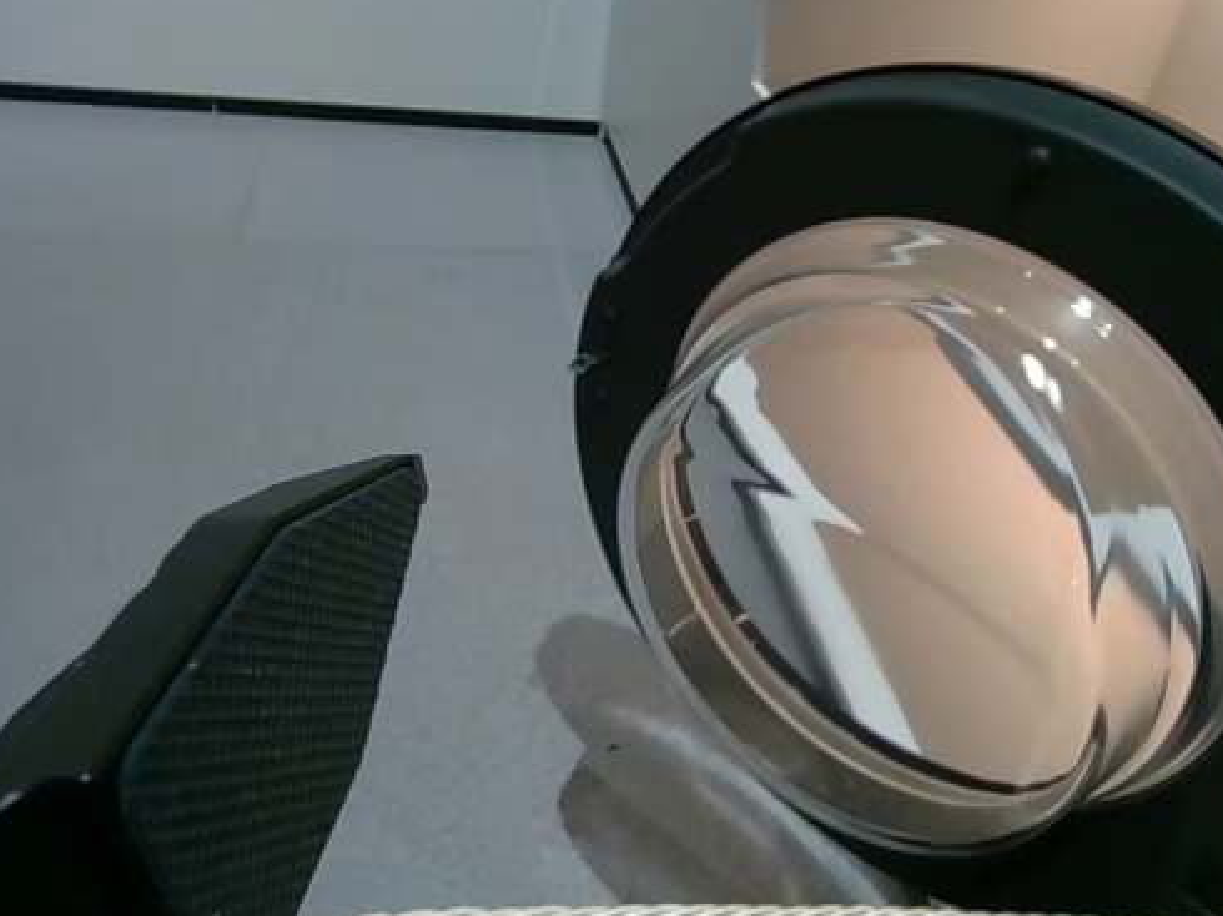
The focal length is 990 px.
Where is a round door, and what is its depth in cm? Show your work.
Pixel: (932, 560)
Edges: (831, 828), (1153, 116)
Apparent size = √((1153 − 831)² + (828 − 116)²) = 781 px
Physical size ≈ 31.4 cm
Distance from the camera = focal length × physical size ÷ apparent size = 990 × 31.4 ÷ 781 = 39.8 cm
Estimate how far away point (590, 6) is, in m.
1.649
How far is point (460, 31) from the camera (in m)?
1.618
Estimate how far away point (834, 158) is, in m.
0.379
